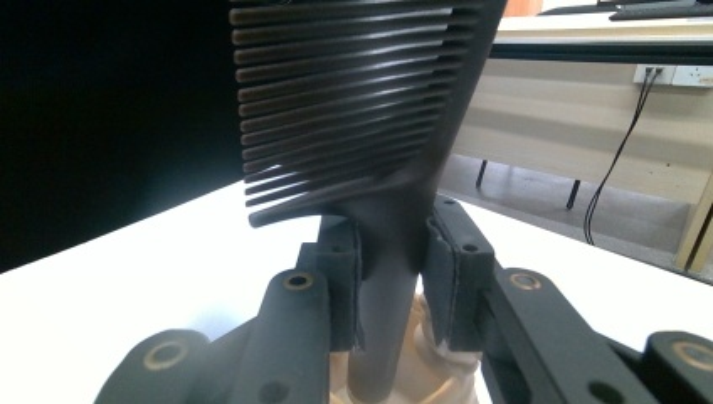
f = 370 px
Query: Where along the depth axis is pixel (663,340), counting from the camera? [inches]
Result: 2.2 inches or so.
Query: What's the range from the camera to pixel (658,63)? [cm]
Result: About 73.6 centimeters from the camera.
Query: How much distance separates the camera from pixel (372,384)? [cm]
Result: 11.5 centimeters or so.
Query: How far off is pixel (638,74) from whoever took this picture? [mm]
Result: Approximately 1028 millimeters.
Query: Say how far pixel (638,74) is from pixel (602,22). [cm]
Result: Best guess: 20.9 centimeters.
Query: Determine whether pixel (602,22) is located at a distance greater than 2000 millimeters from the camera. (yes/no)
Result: no
